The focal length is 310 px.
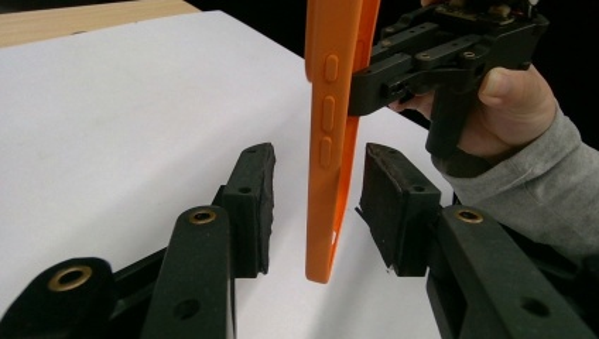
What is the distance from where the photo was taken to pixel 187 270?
59 millimetres

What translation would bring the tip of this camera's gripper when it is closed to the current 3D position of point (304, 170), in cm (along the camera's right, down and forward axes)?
(-0.4, -0.1, 23.4)

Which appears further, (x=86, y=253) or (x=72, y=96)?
(x=72, y=96)

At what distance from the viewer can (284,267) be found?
0.252m

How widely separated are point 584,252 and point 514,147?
0.410ft

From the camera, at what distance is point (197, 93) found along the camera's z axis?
369mm

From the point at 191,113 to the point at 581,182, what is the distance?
0.368 meters

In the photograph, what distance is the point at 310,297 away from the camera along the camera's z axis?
0.242 meters

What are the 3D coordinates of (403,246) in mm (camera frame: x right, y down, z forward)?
(28, 20, 81)

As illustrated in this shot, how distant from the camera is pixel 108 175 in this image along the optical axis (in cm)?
25.0

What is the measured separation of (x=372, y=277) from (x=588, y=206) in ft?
0.608

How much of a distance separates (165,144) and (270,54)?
0.292m

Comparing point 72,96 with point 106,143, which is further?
point 72,96

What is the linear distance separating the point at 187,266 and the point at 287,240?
0.216m

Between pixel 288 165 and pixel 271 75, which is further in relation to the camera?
pixel 271 75

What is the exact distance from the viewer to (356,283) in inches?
10.55

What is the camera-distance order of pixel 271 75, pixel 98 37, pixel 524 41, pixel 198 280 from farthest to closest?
1. pixel 271 75
2. pixel 98 37
3. pixel 524 41
4. pixel 198 280

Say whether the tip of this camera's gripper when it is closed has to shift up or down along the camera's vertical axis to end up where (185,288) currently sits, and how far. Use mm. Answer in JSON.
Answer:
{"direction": "down", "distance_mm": 20}

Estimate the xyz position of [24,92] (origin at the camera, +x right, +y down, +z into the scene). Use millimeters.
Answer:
(-250, -70, 277)

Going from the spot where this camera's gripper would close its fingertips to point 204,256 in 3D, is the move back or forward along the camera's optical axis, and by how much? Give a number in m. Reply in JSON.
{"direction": "back", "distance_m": 0.049}

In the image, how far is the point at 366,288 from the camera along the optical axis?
10.51 inches

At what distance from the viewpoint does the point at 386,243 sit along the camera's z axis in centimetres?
8.9

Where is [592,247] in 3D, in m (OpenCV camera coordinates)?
(0.254, 0.068, 0.264)

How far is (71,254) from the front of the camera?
20.0cm

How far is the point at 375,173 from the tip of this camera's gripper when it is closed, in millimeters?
20

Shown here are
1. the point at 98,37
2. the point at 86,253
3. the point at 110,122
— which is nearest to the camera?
the point at 86,253

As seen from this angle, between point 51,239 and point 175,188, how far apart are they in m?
0.091
